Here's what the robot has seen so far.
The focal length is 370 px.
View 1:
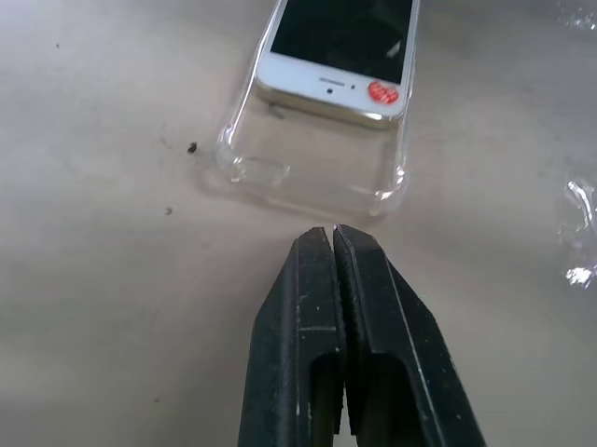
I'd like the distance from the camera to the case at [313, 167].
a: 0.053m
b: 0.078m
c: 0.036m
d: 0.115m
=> d
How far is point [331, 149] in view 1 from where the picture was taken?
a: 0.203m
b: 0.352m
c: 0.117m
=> c
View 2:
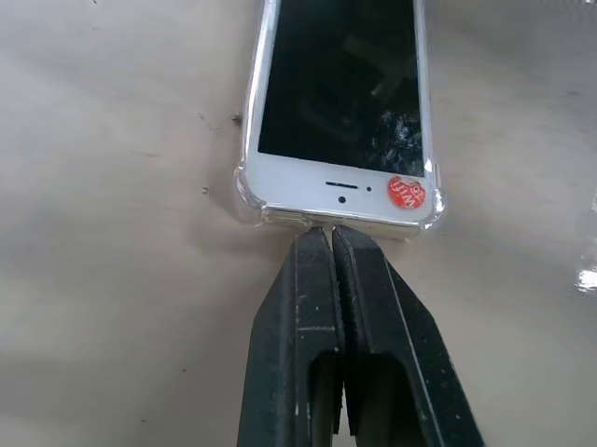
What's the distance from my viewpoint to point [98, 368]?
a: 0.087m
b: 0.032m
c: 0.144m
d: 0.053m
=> a
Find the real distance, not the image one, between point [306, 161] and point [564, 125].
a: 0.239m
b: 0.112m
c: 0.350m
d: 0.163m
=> b
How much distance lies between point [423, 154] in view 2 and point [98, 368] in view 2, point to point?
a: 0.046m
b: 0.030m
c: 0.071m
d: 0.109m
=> d
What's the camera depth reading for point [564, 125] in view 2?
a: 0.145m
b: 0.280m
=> a
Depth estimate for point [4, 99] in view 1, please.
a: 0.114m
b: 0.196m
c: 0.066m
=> a
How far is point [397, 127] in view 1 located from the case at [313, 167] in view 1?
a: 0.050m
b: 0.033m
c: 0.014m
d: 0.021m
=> b
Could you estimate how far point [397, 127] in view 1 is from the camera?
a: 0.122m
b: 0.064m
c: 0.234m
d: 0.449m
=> a
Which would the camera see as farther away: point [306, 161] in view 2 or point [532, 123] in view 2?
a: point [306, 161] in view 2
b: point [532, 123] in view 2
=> b
